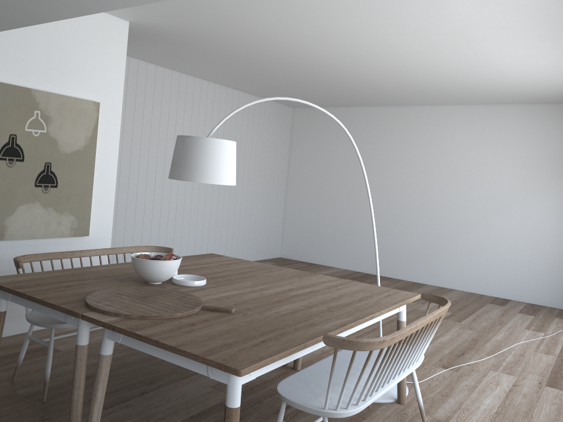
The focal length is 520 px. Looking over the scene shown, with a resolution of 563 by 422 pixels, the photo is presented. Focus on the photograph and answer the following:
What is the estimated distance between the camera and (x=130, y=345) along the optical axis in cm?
230

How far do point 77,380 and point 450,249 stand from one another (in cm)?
674

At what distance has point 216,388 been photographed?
355 centimetres

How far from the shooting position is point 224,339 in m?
2.22

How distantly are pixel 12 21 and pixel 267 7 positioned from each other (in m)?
2.14

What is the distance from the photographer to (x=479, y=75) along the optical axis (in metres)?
6.01

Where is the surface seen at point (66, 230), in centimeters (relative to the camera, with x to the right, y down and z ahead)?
(-187, 17, 443)

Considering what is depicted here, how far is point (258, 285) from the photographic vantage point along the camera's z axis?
339 centimetres

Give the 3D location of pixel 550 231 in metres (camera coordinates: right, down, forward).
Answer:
(3.76, 0.28, 7.45)

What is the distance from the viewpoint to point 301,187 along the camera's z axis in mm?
9600

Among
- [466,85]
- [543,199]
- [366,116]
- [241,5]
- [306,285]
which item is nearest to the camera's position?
[306,285]

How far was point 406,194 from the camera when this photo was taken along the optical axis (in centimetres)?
855

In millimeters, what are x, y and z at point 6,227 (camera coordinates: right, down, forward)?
(-2160, 132, 3972)

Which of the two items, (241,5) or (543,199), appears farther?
(543,199)

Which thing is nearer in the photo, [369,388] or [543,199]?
[369,388]

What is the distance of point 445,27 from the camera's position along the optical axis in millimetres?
4353

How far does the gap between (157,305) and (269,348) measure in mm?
709

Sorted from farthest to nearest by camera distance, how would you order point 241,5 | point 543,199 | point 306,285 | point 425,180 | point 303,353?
1. point 425,180
2. point 543,199
3. point 241,5
4. point 306,285
5. point 303,353

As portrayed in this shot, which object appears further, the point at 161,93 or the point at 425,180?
the point at 425,180

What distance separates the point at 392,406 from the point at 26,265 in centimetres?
305

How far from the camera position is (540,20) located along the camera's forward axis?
403 cm

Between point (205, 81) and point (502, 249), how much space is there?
5.03 meters

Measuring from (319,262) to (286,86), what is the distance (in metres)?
3.37
